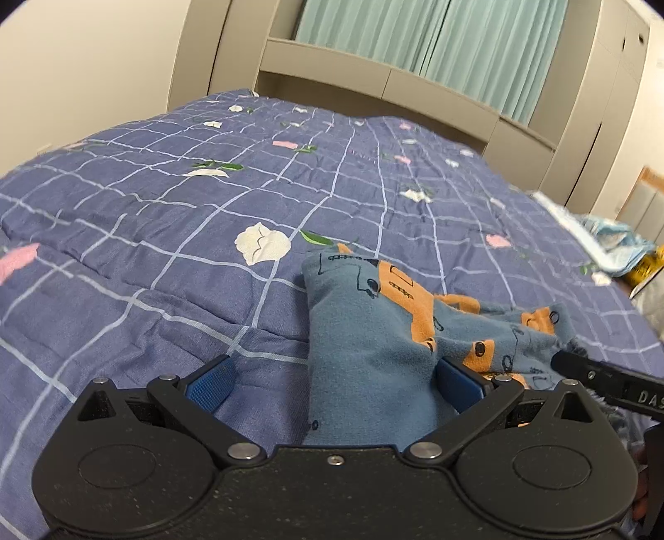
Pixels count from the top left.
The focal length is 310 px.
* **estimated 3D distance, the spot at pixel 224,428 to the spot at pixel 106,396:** 5 cm.
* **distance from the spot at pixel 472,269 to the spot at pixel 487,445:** 24 cm.
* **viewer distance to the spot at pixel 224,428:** 7 cm.
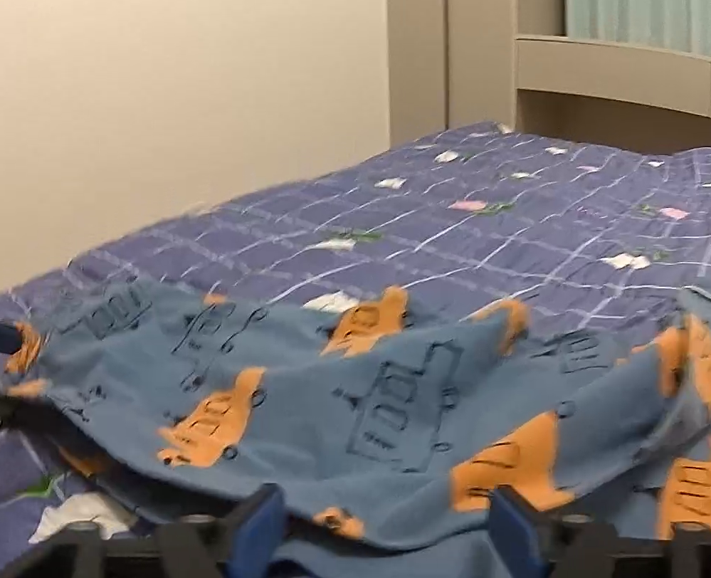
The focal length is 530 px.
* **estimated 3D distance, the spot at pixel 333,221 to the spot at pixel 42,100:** 100 cm.
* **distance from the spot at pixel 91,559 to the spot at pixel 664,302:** 40 cm.
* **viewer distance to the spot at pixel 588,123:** 174 cm.
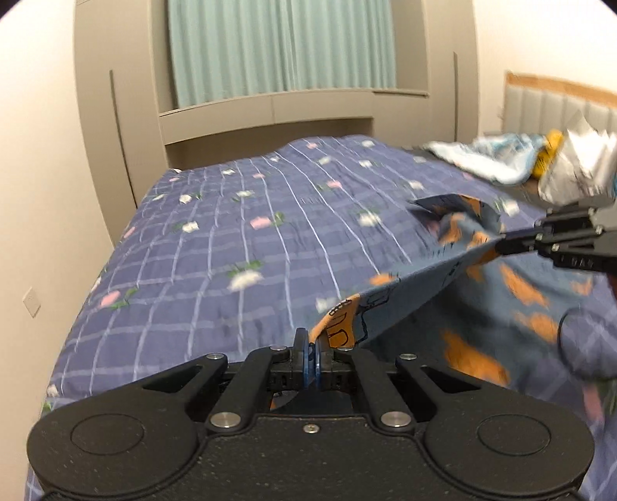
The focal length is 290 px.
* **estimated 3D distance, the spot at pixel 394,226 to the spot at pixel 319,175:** 42 cm.
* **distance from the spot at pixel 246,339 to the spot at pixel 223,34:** 224 cm.
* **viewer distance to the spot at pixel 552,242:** 17 cm.
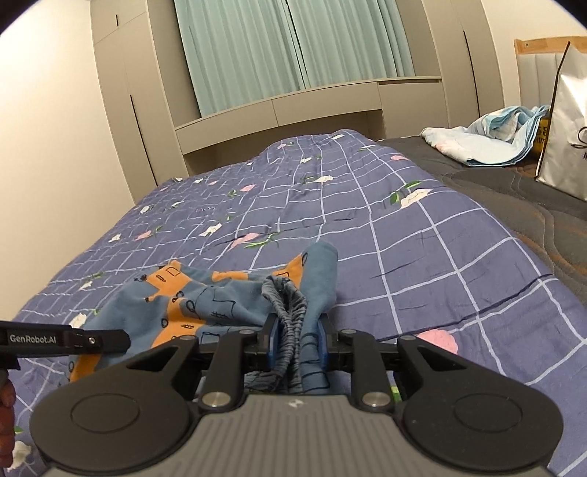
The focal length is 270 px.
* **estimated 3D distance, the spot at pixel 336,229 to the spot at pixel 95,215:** 175 cm.
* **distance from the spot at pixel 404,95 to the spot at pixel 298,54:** 89 cm.
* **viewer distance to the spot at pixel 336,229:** 34 cm.
